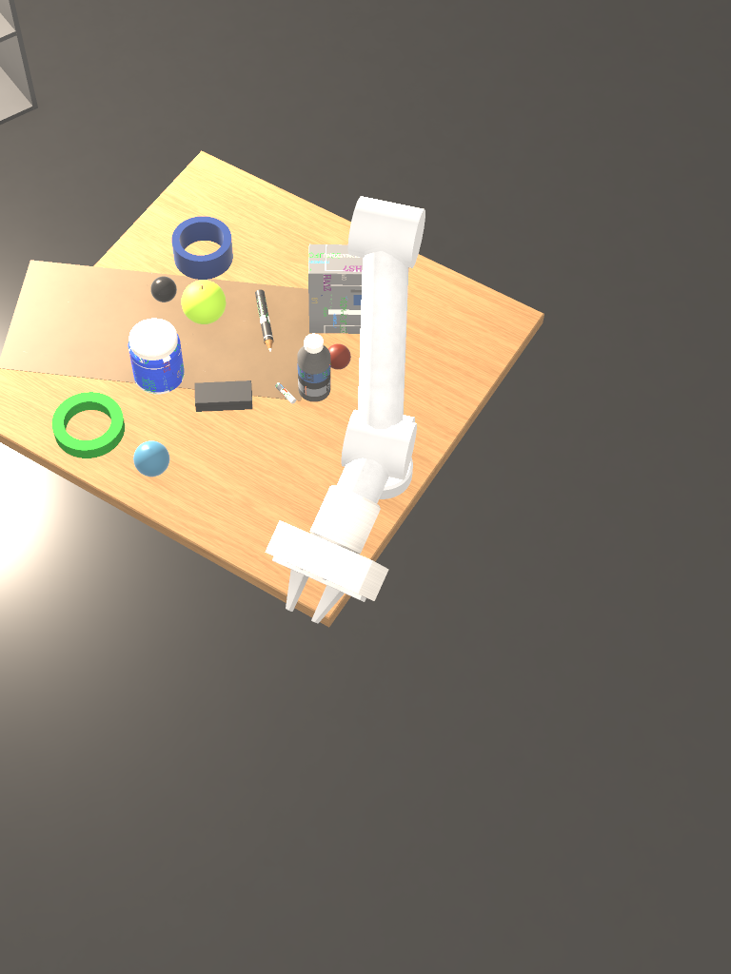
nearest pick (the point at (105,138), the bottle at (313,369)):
The bottle at (313,369)
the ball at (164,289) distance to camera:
8 feet
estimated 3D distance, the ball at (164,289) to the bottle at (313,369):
1 foot
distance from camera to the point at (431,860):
9 feet
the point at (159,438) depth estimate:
8 feet
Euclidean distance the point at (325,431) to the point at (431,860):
3 feet
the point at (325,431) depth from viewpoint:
8 feet
